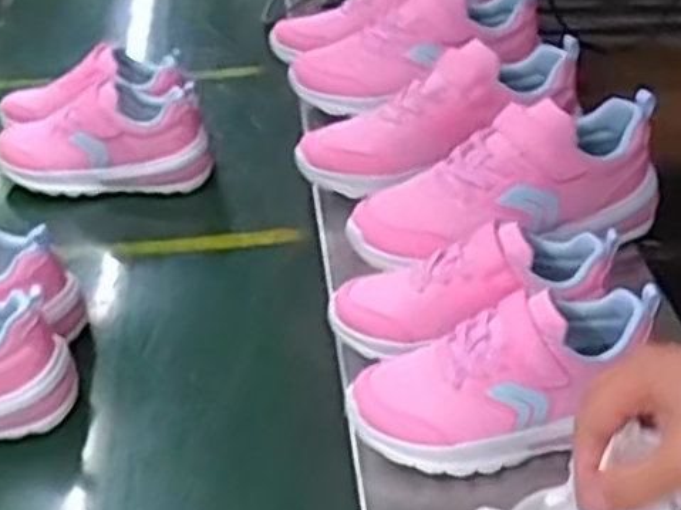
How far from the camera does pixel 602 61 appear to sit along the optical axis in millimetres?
1502

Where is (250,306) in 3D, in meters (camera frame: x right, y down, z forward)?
(-0.074, 0.043, 0.814)

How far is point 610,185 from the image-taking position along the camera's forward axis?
761 mm

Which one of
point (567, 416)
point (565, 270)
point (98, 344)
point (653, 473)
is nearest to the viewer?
point (653, 473)

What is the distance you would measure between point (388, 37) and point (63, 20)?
0.622 metres

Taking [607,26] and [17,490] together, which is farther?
[607,26]

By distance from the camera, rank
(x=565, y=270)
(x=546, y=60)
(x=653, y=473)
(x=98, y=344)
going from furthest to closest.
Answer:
(x=546, y=60) > (x=98, y=344) > (x=565, y=270) > (x=653, y=473)

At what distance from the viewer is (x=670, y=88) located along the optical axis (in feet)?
5.060

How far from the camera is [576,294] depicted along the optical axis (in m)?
0.648

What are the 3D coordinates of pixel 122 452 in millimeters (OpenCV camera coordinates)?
(-152, 139, 690)

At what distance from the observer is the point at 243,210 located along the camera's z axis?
3.081 feet

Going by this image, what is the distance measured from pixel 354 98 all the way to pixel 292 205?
14.3 cm

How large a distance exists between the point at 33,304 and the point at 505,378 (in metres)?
0.320

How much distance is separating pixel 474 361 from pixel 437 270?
9.7 cm

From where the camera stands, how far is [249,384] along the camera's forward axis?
29.26 inches

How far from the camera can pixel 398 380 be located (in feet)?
2.027

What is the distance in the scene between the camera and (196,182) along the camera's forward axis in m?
0.939

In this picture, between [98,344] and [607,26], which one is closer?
[98,344]

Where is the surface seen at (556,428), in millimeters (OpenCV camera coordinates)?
(137, 110, 604)

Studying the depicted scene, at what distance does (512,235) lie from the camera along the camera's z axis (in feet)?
2.159

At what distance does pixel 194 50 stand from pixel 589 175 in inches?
26.66

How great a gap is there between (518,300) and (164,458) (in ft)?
0.902

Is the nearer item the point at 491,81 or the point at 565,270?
the point at 565,270
